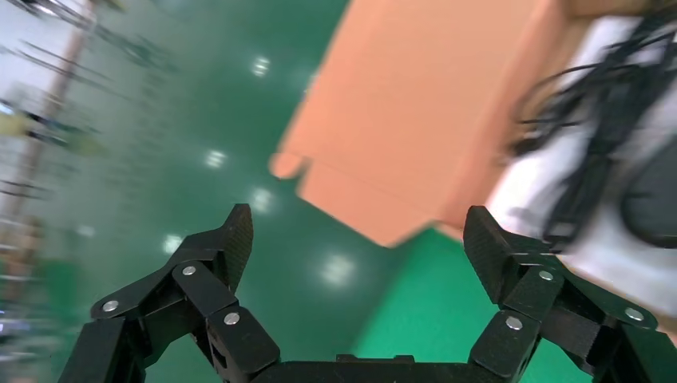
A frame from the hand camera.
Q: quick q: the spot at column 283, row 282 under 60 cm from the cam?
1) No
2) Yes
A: 2) Yes
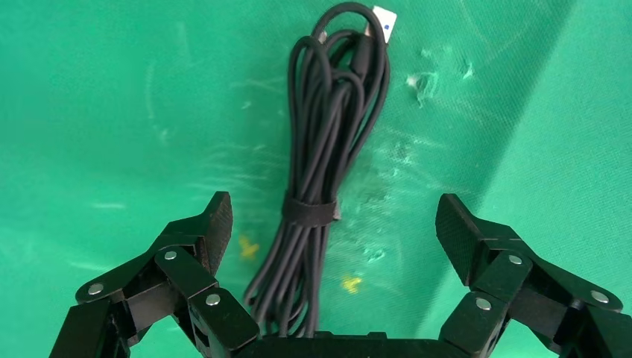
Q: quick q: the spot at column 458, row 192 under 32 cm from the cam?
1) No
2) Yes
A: 2) Yes
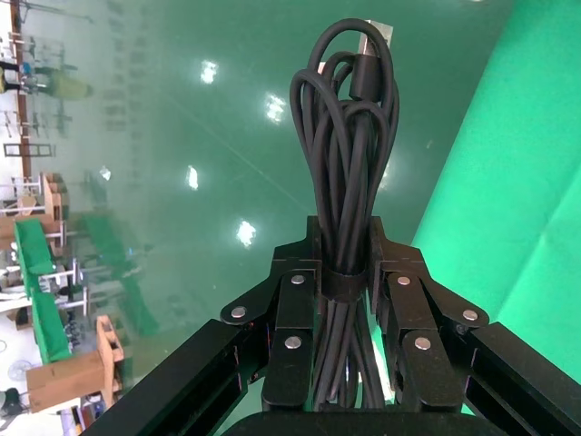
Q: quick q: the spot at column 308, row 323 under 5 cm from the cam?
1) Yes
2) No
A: 2) No
